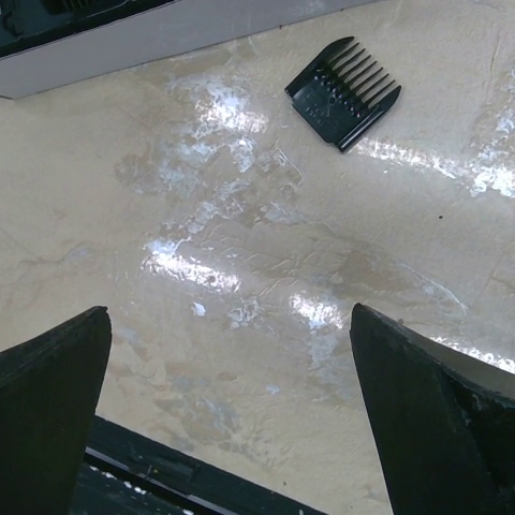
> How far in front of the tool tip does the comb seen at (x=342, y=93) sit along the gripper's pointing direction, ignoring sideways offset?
Only counting the approach direction, the comb seen at (x=342, y=93) is forward of the fingertip plane by 13.7 cm.
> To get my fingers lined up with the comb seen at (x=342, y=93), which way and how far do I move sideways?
The side-to-side move that centers the gripper on the comb seen at (x=342, y=93) is 6.1 cm right.
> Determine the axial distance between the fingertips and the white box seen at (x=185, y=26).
The remaining forward travel before the fingers are even with the white box is 16.4 cm.
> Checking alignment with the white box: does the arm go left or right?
Relative to my fingers, the white box is on my left.
